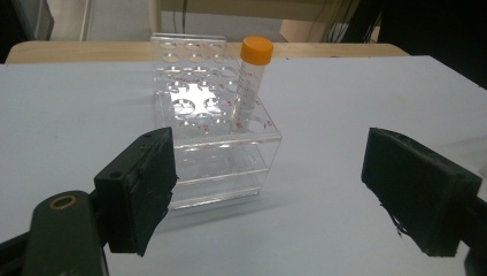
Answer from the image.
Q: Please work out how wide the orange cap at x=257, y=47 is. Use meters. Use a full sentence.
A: To fit around the orange cap at x=257, y=47, the fingers should spread 0.019 meters.
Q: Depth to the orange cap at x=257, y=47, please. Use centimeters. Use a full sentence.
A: Looking through the camera, the orange cap at x=257, y=47 is about 15.9 centimeters away.
